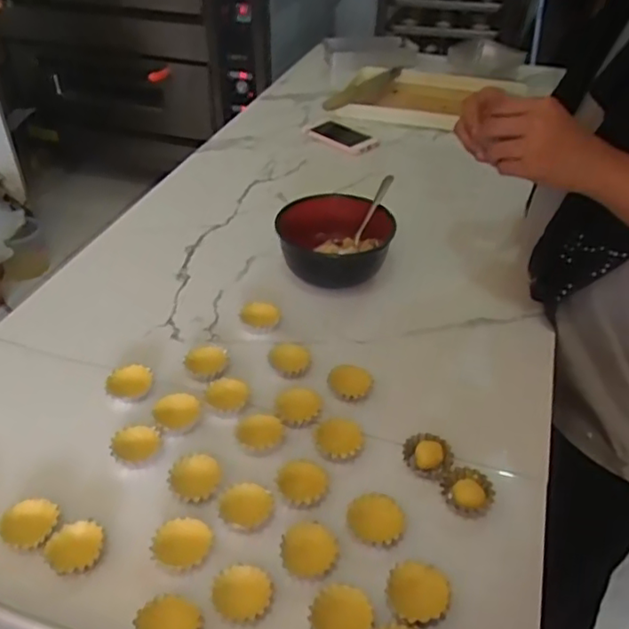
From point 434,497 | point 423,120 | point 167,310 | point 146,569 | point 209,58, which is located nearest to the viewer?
point 146,569

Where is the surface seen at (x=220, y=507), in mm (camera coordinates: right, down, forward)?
(-76, 157, 501)

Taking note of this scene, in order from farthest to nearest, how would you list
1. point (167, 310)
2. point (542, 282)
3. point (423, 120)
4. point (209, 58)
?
point (209, 58), point (423, 120), point (167, 310), point (542, 282)

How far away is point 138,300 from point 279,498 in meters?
0.357

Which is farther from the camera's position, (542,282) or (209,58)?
(209,58)

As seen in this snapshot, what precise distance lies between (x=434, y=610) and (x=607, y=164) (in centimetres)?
39.4

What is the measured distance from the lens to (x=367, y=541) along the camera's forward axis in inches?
19.02

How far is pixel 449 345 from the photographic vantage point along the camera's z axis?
0.687 meters

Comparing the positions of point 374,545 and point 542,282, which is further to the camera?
point 542,282

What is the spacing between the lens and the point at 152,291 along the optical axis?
2.532ft

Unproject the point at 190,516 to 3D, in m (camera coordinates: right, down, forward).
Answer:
(-0.100, 0.163, 0.499)

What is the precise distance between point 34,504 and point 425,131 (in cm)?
85.8

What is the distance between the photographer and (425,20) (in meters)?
2.023

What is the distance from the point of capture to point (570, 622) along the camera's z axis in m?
0.744

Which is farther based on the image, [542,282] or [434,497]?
[542,282]

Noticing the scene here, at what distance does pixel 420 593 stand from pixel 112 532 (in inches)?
9.58

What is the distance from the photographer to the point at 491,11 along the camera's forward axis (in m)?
1.828

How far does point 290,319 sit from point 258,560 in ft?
0.947

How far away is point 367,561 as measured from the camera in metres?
0.479

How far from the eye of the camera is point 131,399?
60.4 cm

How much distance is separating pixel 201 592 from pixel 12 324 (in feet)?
1.322

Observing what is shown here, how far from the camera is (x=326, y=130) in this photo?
1115 millimetres

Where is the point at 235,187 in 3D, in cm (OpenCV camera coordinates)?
(-12.1, -19.7, 95.3)
